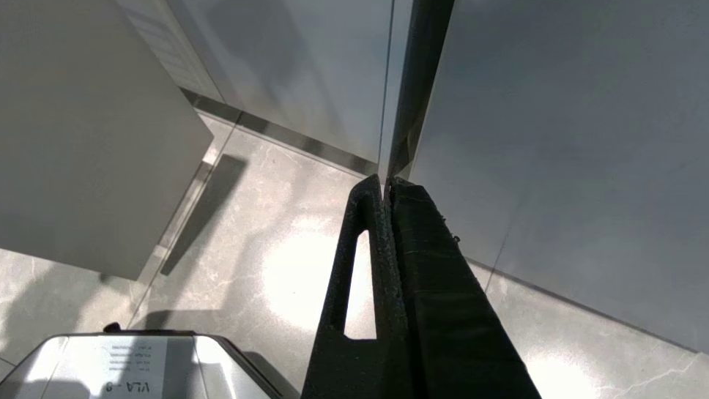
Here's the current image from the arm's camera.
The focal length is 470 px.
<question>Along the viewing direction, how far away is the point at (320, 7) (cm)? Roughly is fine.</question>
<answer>roughly 49 centimetres</answer>
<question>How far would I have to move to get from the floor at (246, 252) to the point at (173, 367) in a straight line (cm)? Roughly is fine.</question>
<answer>roughly 28 centimetres</answer>
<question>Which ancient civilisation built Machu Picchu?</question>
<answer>The Inca</answer>
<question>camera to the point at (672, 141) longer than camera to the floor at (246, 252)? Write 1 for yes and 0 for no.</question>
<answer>0</answer>
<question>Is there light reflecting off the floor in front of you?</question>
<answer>Yes, there are bright reflections on the floor.</answer>
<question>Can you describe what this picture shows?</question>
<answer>My black gripper is pointing down past grey cabinet-like panels towards a shiny, pale tiled floor, with part of a light-coloured device with a label at the bottom left.</answer>
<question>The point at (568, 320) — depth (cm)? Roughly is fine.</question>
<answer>roughly 82 centimetres</answer>
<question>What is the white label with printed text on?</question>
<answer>It is on the light-coloured device at the bottom left.</answer>
